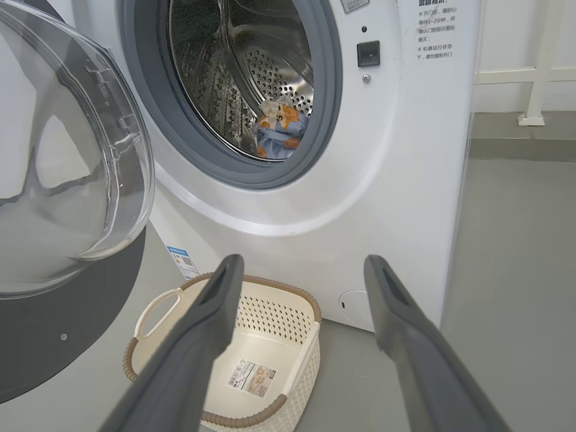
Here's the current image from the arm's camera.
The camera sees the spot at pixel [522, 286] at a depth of 55 cm.
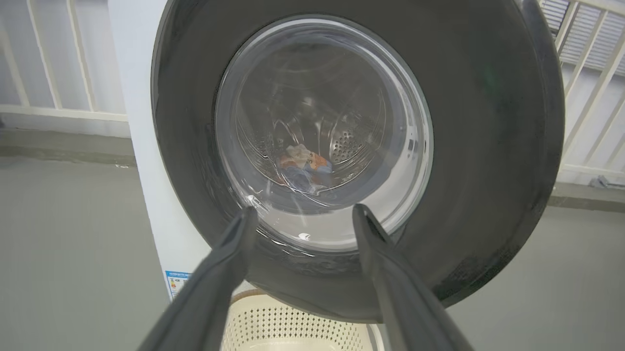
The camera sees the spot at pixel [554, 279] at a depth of 74 cm.
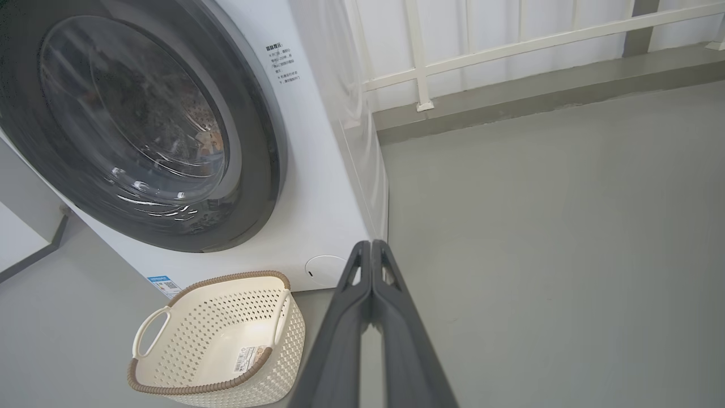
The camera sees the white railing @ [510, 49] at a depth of 101 cm.
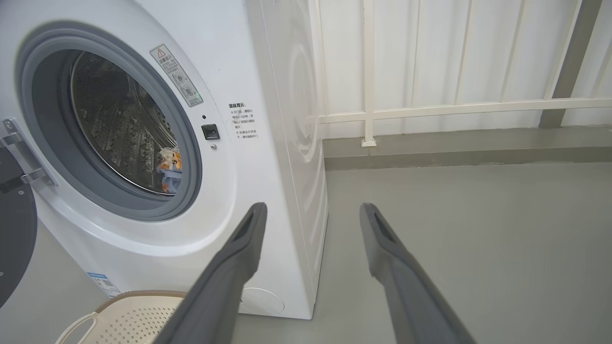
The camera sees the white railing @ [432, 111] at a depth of 102 cm.
